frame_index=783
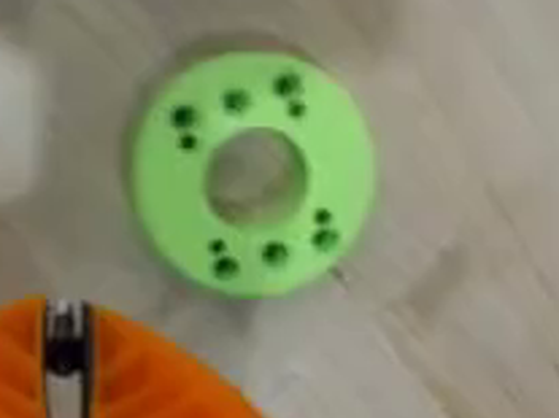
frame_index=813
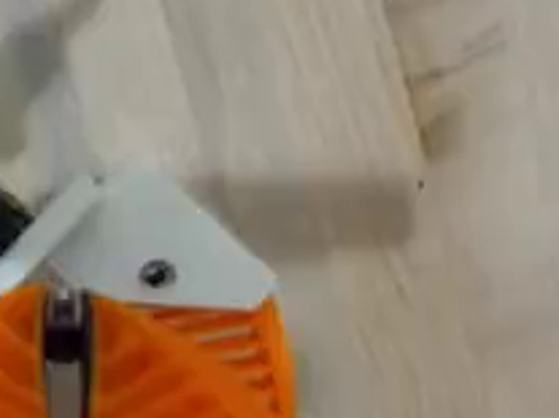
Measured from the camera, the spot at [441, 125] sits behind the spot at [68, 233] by 21 cm.
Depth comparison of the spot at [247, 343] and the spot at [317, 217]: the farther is the spot at [317, 217].
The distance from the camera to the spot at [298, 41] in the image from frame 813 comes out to 45 cm.
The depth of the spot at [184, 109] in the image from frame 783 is 36 cm.
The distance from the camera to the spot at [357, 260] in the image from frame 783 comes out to 40 cm.
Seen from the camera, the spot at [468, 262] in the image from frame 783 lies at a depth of 42 cm.
